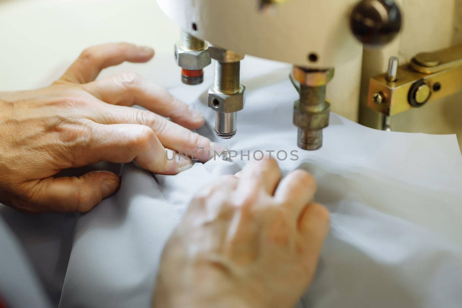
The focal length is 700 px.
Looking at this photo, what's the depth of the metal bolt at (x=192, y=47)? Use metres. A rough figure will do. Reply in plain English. Looks like 0.49 meters.
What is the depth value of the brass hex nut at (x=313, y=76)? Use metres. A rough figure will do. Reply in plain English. About 0.40 meters from the camera.
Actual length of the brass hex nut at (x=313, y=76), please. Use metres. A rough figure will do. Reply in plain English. Estimated 0.02 meters.
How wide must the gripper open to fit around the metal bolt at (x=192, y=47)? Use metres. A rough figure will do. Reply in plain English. Close to 0.02 meters.
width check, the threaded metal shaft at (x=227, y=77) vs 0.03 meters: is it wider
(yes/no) no
